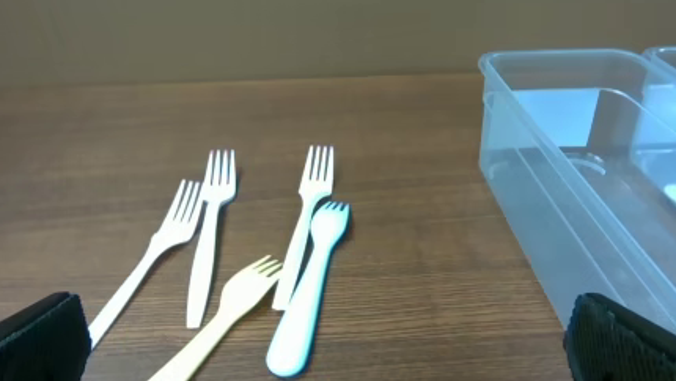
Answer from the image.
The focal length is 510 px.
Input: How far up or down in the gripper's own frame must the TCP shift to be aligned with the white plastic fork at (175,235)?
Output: Down 0.158 meters
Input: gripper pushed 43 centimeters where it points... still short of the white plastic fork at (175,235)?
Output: Nope
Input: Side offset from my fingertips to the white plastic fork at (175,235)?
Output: Left 0.115 meters
